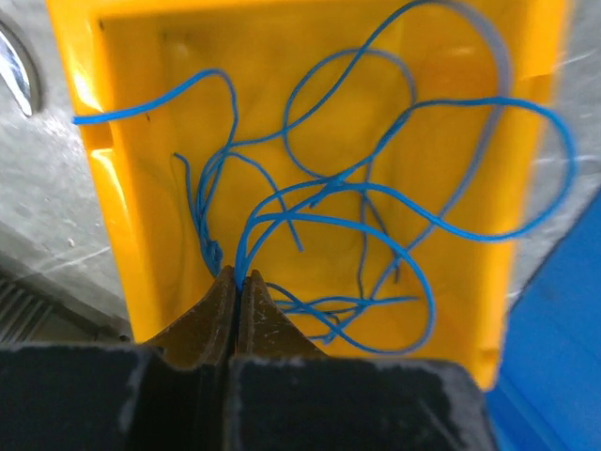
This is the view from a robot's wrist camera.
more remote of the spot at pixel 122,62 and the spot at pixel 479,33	spot at pixel 479,33
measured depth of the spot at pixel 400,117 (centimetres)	18
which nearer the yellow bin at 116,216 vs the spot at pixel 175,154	yellow bin at 116,216
